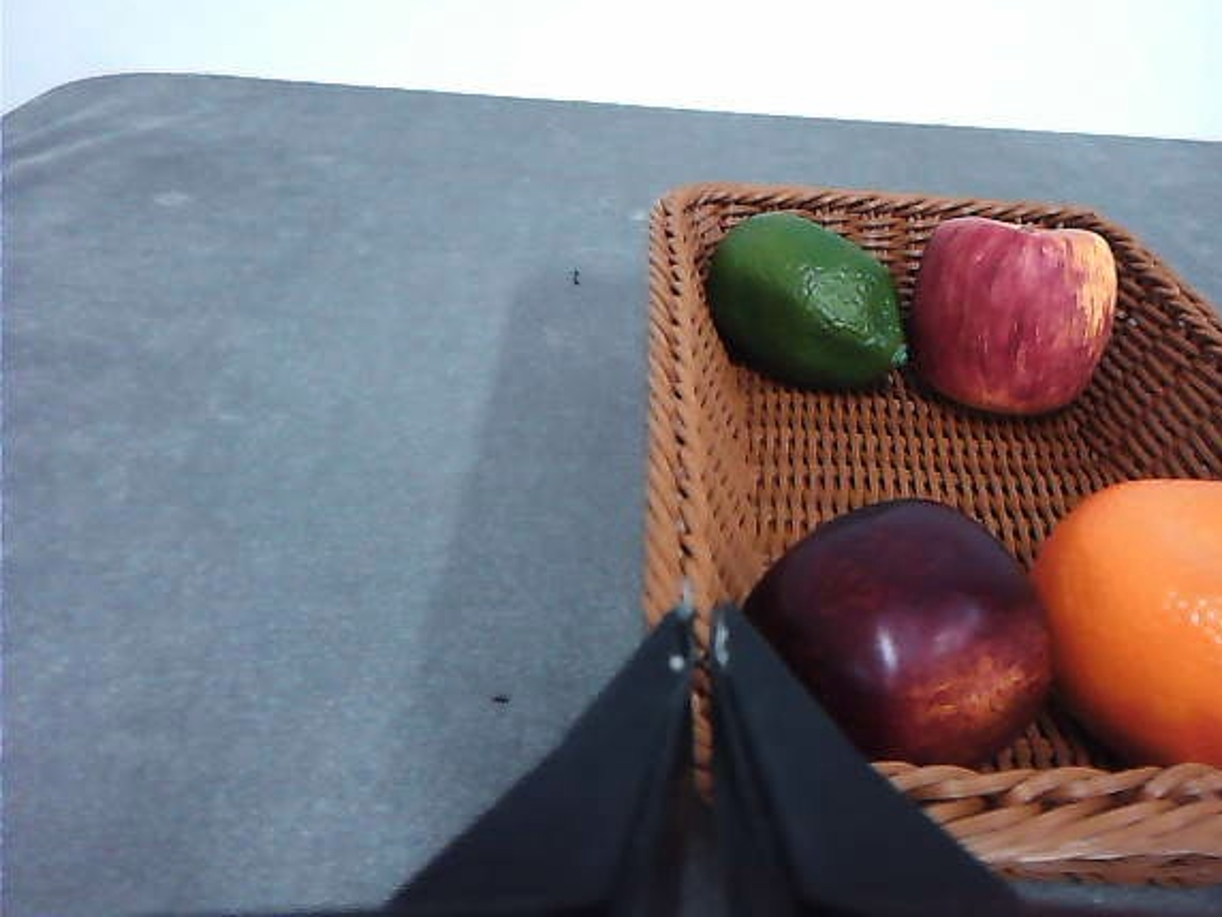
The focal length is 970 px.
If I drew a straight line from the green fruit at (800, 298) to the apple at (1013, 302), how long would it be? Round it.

It comes to 7 cm.

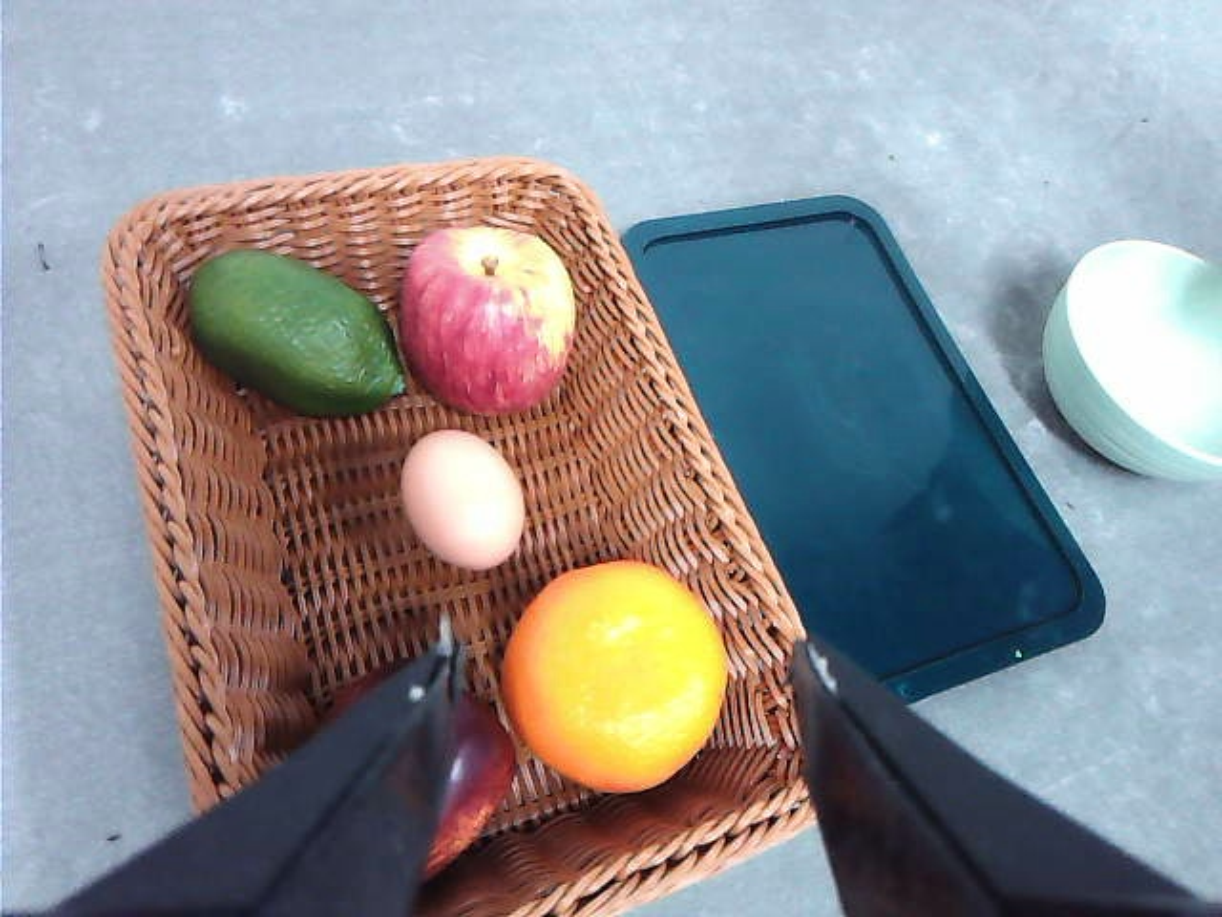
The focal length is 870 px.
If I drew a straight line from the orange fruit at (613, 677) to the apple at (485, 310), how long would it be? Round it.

It comes to 14 cm.

